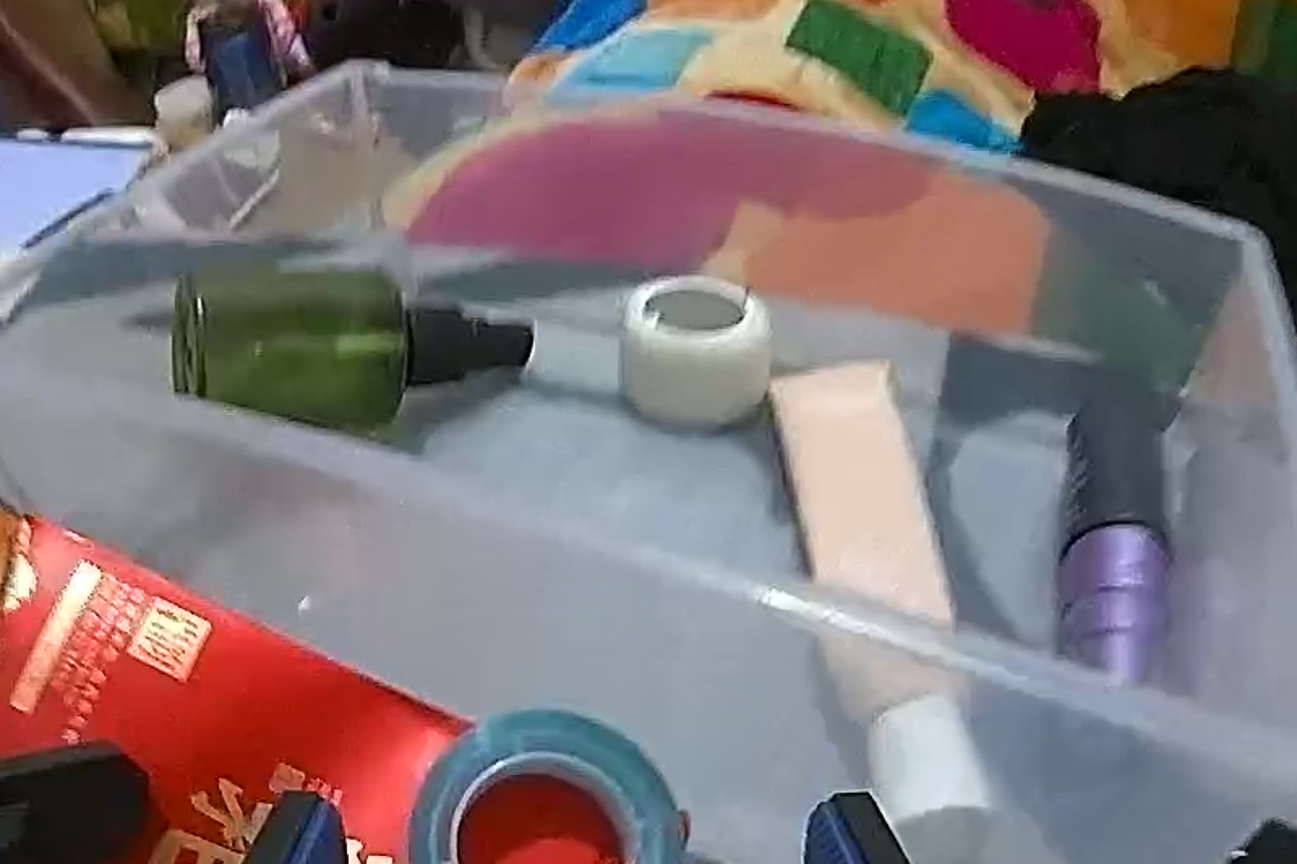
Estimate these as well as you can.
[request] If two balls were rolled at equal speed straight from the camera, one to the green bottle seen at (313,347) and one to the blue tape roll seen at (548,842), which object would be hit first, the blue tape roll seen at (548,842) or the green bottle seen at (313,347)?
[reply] the blue tape roll
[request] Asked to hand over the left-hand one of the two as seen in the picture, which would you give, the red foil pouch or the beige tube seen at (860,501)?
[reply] the red foil pouch
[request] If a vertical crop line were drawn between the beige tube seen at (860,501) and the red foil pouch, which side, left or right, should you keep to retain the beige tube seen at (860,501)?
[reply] right
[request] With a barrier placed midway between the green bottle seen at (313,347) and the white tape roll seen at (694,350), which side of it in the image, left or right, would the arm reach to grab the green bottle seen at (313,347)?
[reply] left
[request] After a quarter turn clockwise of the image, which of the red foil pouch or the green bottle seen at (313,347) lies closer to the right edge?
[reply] the green bottle
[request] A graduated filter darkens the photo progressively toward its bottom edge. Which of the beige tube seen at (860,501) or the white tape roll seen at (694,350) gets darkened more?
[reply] the beige tube
